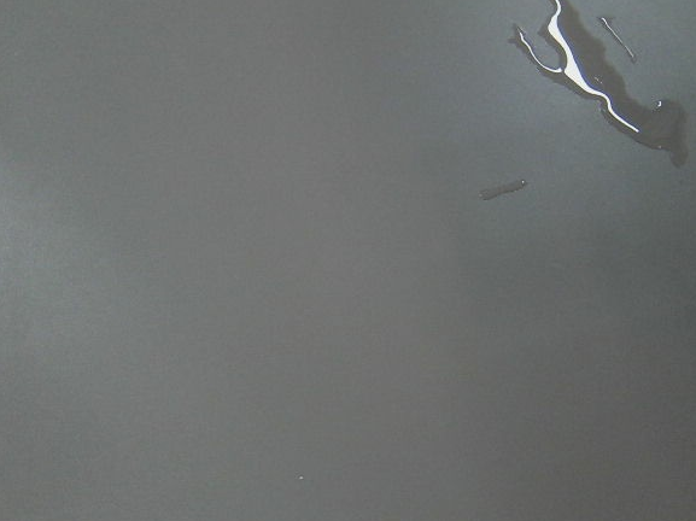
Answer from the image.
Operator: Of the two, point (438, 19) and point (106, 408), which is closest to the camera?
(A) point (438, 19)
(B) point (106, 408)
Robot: B
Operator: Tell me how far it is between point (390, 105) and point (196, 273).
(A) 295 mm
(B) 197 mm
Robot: B
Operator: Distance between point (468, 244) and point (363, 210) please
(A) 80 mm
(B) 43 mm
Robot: A
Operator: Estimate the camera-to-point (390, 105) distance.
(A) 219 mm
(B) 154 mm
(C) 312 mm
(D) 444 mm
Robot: D
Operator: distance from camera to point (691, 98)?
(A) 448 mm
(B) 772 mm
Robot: A
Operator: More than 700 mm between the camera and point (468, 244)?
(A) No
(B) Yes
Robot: A
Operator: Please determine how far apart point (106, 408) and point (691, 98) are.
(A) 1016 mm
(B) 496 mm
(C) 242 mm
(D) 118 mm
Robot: B
